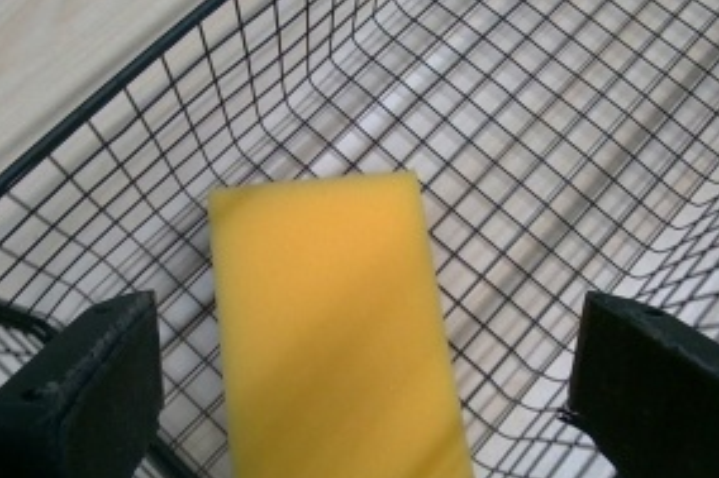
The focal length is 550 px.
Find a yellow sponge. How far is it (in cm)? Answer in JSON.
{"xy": [348, 431], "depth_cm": 15.9}
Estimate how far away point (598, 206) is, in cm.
21.1
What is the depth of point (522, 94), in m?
0.22
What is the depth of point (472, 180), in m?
0.21
